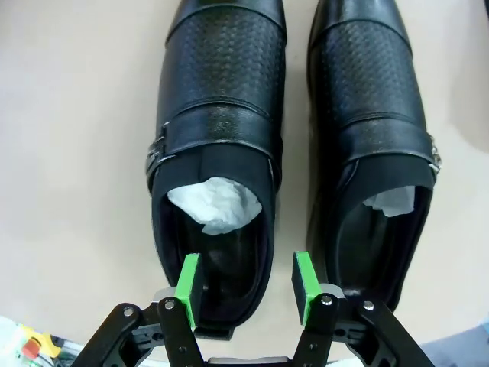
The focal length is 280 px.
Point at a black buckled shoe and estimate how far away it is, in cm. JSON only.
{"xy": [221, 102], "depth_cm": 13.9}
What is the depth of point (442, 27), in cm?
18.4
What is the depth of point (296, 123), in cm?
21.5
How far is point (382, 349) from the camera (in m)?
0.079
